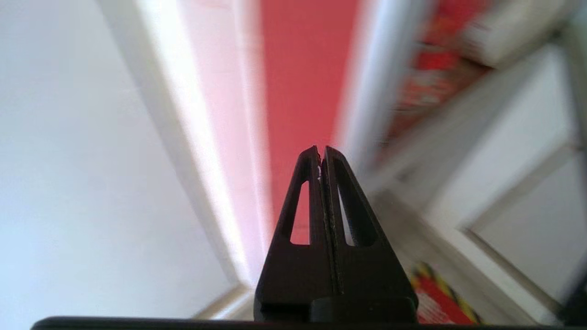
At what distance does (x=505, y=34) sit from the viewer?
0.477 meters

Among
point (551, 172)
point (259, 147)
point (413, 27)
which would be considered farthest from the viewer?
point (551, 172)

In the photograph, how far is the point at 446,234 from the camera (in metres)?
1.309

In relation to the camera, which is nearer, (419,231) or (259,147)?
(259,147)

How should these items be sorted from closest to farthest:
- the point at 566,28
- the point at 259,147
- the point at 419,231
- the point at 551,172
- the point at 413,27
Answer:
1. the point at 413,27
2. the point at 259,147
3. the point at 566,28
4. the point at 551,172
5. the point at 419,231

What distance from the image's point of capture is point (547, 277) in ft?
3.570

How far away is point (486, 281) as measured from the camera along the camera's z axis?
127.1cm

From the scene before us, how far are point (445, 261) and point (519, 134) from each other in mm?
709

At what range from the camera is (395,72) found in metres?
0.241

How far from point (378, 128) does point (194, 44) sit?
22.5 cm

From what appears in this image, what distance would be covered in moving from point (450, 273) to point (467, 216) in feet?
1.050

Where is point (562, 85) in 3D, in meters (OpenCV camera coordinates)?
(0.642, -0.198, 0.706)

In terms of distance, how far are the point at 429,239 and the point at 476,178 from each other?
0.405m

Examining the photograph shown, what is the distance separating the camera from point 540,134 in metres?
0.799

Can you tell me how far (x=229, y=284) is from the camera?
2.831 ft

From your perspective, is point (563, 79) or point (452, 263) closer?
point (563, 79)

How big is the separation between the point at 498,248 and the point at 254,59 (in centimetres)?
125.4

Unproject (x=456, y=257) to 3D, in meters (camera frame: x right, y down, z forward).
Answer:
(0.739, 0.404, 1.343)

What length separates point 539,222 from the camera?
38.67 inches

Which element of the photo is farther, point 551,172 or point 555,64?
point 551,172

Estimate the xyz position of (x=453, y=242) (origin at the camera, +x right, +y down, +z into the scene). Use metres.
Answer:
(0.705, 0.328, 1.303)

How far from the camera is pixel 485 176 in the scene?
3.245 ft

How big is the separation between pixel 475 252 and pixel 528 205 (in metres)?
0.363
